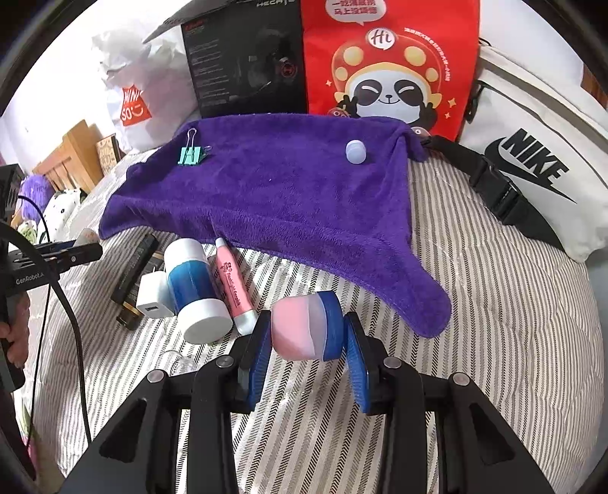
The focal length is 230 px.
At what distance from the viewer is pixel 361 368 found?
0.251 ft

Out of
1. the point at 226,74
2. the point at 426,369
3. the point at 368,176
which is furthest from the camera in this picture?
the point at 226,74

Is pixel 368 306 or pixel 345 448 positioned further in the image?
pixel 368 306

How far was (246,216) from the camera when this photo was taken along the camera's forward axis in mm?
163

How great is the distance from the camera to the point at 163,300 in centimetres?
14.6

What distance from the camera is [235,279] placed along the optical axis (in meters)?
0.164

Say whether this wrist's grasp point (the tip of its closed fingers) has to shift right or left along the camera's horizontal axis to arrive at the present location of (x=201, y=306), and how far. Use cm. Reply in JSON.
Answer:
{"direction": "left", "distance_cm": 6.6}

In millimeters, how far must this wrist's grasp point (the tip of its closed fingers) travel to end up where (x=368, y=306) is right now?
50

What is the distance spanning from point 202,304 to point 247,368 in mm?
72

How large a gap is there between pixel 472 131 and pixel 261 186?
0.975 feet

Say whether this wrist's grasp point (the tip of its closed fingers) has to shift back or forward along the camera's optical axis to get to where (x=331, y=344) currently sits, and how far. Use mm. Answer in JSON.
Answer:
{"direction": "back", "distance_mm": 24}

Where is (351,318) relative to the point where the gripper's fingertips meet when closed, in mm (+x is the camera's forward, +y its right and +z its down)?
(-19, 19, -7)

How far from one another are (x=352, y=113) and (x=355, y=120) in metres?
0.030

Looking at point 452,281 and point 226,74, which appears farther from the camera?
point 226,74

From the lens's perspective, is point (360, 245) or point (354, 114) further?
point (354, 114)

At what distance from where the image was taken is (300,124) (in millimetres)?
282

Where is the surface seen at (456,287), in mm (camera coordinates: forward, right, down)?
(161, 118, 23)

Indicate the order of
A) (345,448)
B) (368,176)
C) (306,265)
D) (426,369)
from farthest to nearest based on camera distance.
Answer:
1. (368,176)
2. (306,265)
3. (426,369)
4. (345,448)

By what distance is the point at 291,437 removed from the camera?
10.9 centimetres

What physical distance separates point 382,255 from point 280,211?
10.9 centimetres

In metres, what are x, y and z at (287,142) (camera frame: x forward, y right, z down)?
(0.289, -0.029, -0.157)

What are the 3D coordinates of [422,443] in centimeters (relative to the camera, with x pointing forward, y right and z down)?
(4.0, 2.9, 4.7)

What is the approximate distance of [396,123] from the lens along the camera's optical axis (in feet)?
0.787

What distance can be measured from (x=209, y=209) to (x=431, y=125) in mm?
305

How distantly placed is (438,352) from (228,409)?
13.6 cm

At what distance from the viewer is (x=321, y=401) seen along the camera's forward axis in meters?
0.122

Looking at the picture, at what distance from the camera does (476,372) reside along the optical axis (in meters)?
0.119
